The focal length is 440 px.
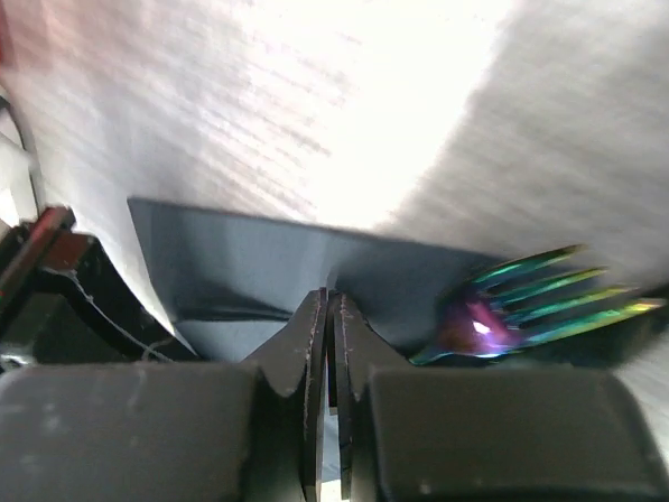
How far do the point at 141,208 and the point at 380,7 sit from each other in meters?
0.15

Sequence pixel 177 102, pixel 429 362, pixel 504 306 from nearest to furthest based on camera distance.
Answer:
pixel 504 306, pixel 429 362, pixel 177 102

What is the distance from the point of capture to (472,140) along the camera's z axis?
4.15 inches

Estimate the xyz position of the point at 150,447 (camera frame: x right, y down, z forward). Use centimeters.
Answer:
(-1.3, 1.4, 3.1)

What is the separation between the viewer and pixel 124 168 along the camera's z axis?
204 millimetres

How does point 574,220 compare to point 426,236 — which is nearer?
point 574,220

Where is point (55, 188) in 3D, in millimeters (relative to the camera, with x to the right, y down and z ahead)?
(-165, -37, 259)

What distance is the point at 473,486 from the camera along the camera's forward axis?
2.9cm

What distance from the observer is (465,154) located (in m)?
0.11

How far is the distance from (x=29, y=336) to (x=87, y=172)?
0.403ft

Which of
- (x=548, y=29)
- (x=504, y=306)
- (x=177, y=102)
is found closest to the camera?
(x=548, y=29)

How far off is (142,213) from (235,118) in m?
0.09

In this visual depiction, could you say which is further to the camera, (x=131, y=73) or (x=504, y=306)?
(x=131, y=73)

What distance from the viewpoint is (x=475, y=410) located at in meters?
0.03

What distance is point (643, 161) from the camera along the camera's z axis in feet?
0.29

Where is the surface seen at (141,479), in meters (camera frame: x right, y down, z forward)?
(-0.013, 0.016, 0.030)

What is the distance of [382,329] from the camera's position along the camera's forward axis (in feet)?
0.48

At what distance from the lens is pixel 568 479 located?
29 millimetres

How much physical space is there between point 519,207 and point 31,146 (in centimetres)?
26.8

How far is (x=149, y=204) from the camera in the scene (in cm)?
20.5

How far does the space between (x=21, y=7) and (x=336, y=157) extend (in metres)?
0.17

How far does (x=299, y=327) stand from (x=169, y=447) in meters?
0.08

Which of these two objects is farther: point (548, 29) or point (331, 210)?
point (331, 210)
